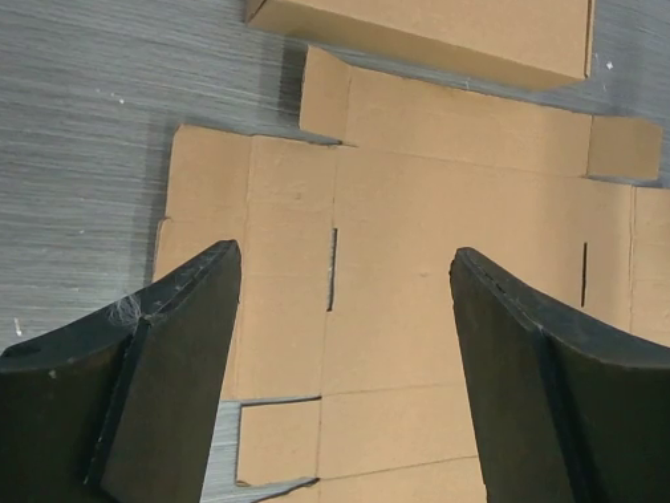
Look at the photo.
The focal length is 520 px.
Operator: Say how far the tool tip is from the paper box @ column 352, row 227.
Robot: 9.3 in
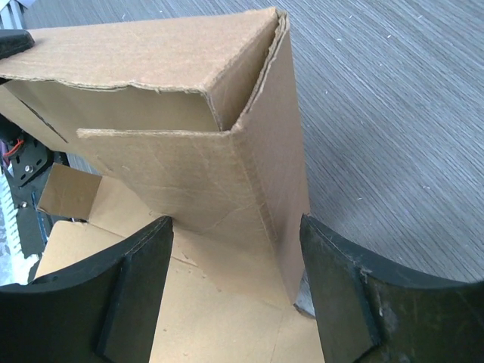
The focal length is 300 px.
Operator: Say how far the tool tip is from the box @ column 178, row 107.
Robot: 3.1 in
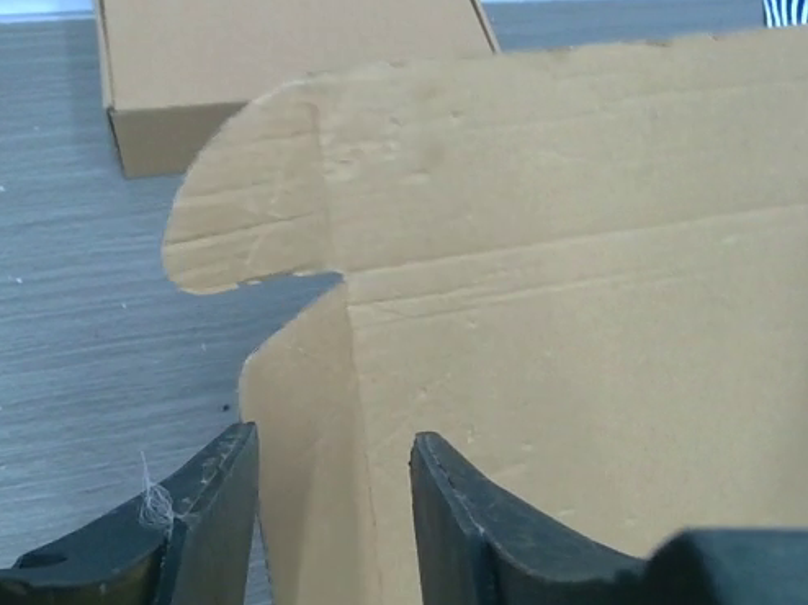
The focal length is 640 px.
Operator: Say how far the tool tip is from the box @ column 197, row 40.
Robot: 13.7 in
